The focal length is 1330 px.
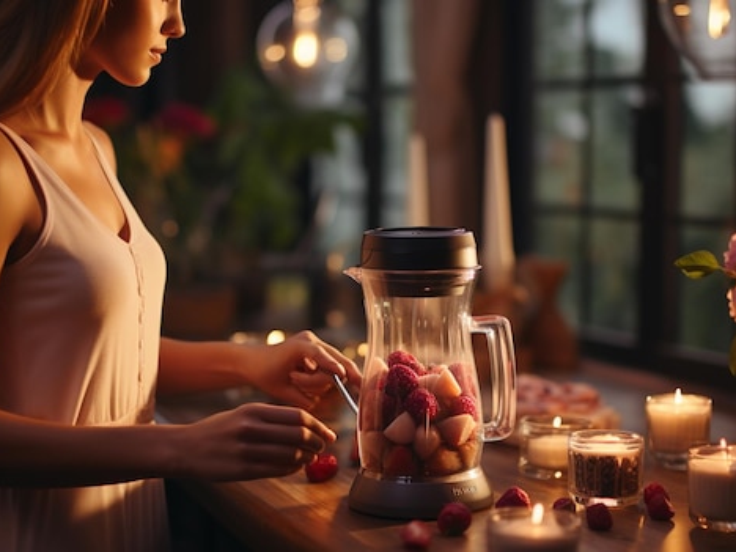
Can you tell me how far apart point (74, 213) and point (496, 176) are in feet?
5.43

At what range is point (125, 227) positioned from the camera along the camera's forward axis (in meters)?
1.81

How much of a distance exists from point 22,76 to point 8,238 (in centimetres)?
21

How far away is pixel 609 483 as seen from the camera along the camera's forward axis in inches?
67.7

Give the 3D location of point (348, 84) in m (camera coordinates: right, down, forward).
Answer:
(-0.07, -0.70, 4.83)

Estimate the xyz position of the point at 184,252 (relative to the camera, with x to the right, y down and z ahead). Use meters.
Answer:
(-0.55, -0.07, 4.00)

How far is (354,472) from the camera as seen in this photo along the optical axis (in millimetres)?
1961

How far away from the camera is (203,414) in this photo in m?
2.48

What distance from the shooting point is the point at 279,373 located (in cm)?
186

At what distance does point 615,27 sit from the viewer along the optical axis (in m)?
3.31

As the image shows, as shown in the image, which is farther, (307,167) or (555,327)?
(307,167)

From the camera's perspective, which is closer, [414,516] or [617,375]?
[414,516]

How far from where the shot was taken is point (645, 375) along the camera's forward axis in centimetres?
316

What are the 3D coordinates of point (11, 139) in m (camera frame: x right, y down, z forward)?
(-0.43, -0.17, 1.61)

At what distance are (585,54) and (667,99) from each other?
41 cm

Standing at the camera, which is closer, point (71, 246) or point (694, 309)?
point (71, 246)

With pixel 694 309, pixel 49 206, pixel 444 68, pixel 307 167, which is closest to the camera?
pixel 49 206

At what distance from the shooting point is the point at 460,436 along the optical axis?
1.66 meters

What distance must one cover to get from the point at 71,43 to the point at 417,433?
0.64 m

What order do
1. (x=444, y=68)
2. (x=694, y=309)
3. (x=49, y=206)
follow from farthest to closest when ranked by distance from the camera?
(x=444, y=68)
(x=694, y=309)
(x=49, y=206)

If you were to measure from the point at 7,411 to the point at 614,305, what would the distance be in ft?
6.76

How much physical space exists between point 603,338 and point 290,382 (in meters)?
1.69

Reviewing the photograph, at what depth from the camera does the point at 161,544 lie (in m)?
1.88
